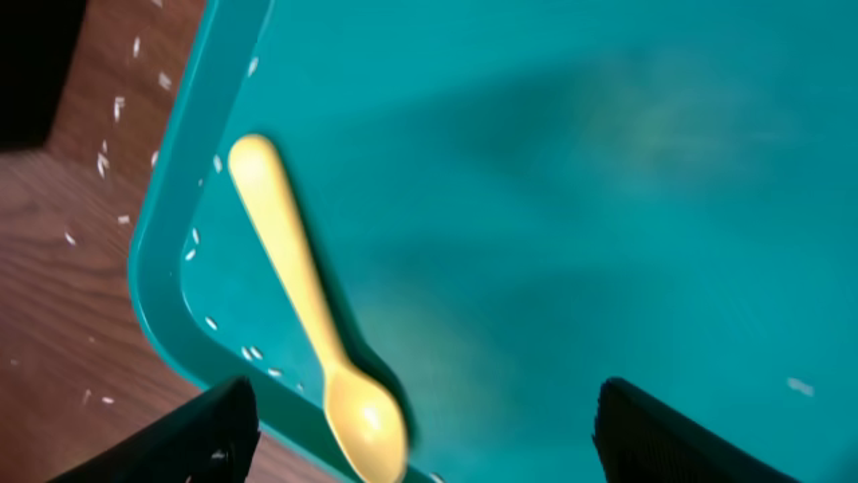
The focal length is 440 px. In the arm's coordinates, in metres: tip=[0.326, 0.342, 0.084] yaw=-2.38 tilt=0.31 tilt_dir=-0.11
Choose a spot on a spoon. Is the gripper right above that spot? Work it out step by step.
Spoon: at (362, 408)
Where the gripper would land: (469, 286)
Offset right in the picture ≈ -0.043 m
Offset up in the picture ≈ -0.055 m
Picture right, in the arm's axes = (cos(yaw), sin(yaw)) = (cos(-2.38), sin(-2.38)) = (-0.724, -0.690)
Picture up, in the arm's axes = (-sin(yaw), cos(yaw)) = (0.690, -0.724)
Move = offset right * picture right + offset up * picture up = -0.043 * (-0.724, -0.690) + (-0.055) * (0.690, -0.724) = (-0.007, 0.069) m
Goal = tip + move = (0.326, 0.342) + (-0.007, 0.069) = (0.319, 0.411) m
Length of the move = sqrt((-0.007)^2 + 0.069^2) = 0.069 m
Lined up (within 0.02 m)? 0.069 >= 0.02, so no
